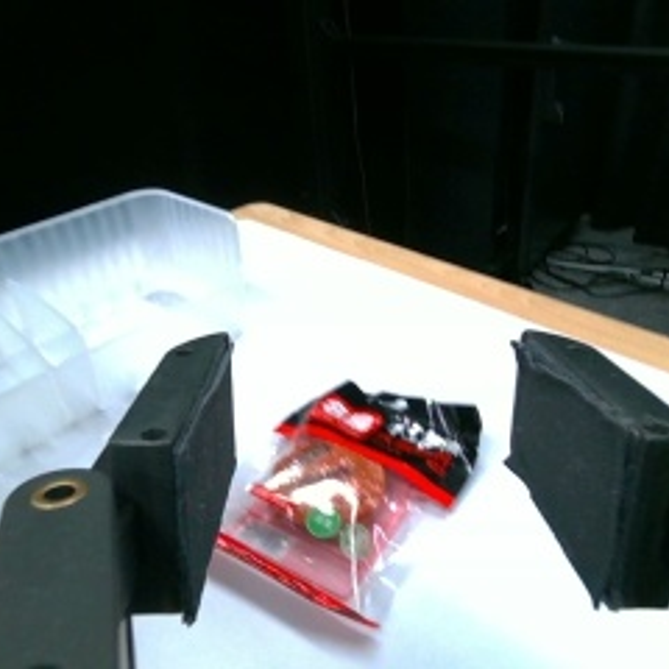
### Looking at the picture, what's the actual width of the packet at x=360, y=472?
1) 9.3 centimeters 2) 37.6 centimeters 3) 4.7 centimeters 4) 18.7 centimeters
1

